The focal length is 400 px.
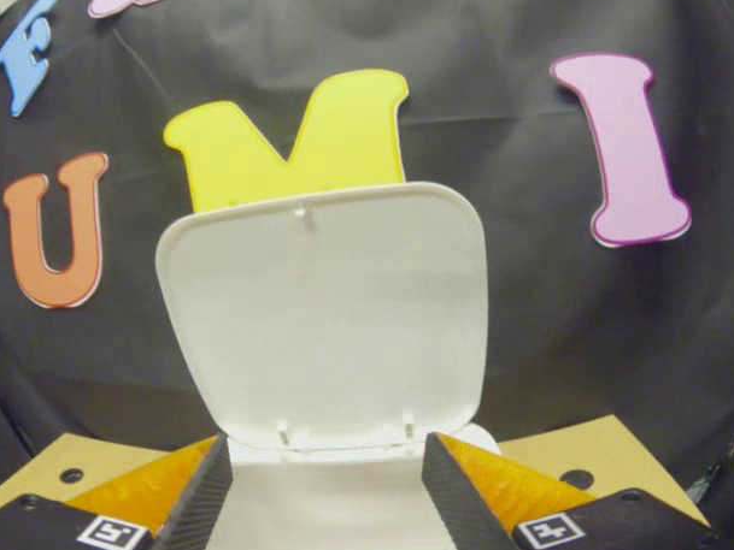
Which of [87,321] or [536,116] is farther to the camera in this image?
[87,321]

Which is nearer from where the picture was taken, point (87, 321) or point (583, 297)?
point (583, 297)

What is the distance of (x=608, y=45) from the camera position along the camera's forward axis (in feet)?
1.222

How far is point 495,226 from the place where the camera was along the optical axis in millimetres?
471

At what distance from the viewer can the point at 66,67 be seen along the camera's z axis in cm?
46.0

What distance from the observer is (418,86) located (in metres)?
0.443

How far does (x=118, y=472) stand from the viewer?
1.730ft

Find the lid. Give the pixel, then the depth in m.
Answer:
(323,308), 0.223 m

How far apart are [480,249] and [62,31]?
91.9 cm

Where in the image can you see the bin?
(338,537)

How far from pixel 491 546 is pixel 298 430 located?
21.3 centimetres

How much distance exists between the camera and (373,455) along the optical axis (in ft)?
0.792

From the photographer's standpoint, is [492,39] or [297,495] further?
[492,39]

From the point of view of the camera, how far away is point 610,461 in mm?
462

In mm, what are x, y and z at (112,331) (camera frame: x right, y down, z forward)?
(-438, 114, 555)

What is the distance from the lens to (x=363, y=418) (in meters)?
0.256

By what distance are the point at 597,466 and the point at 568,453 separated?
6.5cm

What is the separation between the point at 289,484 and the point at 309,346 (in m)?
0.121

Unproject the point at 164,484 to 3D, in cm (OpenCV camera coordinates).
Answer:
(-6.3, 7.8, 9.4)
